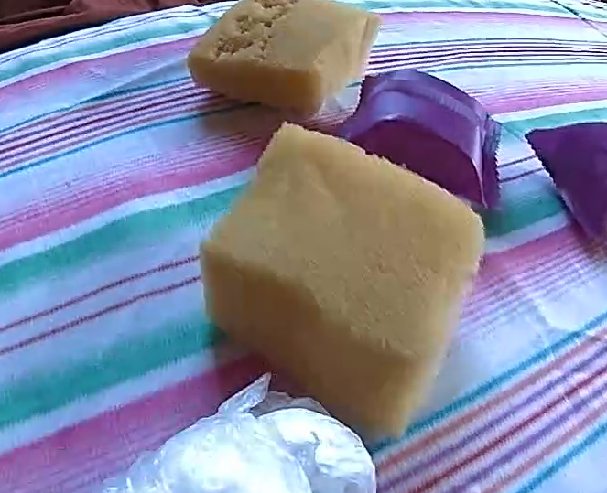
Operator: Distance of point (39,251) from the lens, in cm?
Robot: ~16.6 cm
Operator: Would you say point (92,17) sits under 70 cm away from the camera? Reply YES or NO.
Robot: YES
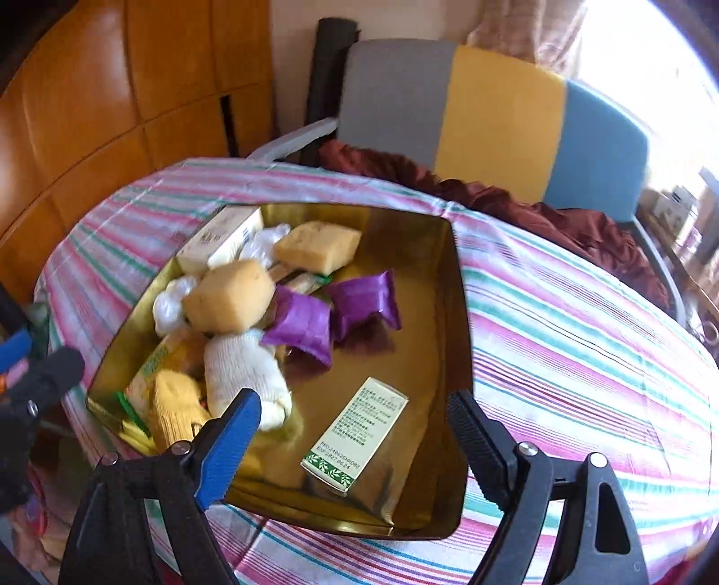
Operator: Distance of point (369,213) from the lens, in cm?
Robot: ~28.1 cm
Operator: Would you say point (210,319) sits under 41 cm away from the camera? Reply YES or NO.
Robot: YES
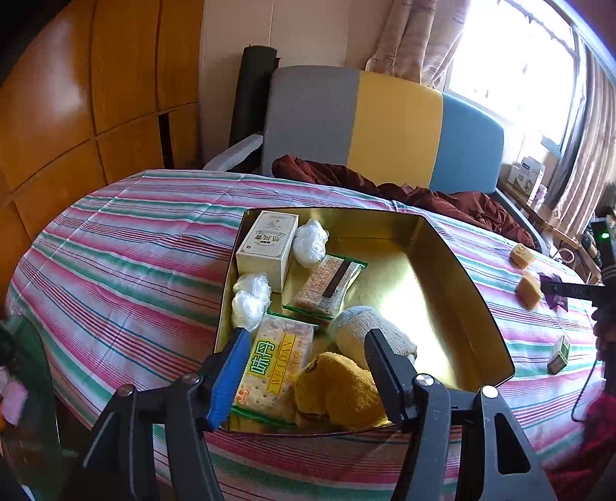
Operator: Distance of point (263,165) from the lens, in cm?
Robot: ~98.9 cm
Operator: Would you say point (193,204) sits under 30 cm away from the camera? Reply YES or NO.
Robot: NO
